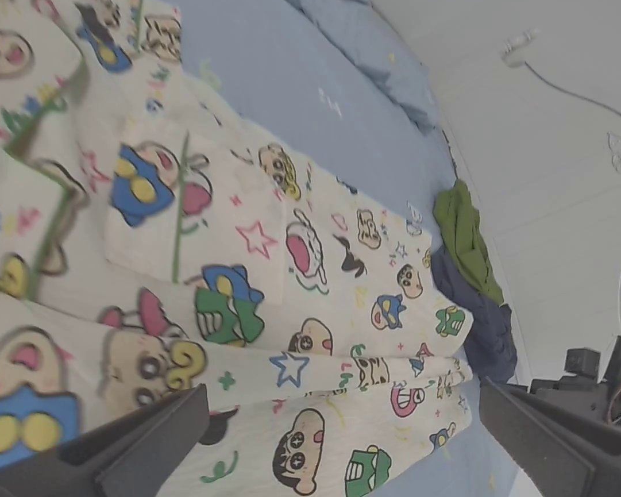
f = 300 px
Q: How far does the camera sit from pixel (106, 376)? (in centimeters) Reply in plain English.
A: Roughly 10.5 cm from the viewpoint.
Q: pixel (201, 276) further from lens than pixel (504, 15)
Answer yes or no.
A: no
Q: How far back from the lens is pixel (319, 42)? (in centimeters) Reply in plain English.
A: Its depth is about 44.5 cm.
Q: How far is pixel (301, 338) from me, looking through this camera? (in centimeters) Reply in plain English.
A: It's roughly 20.2 cm from the lens.
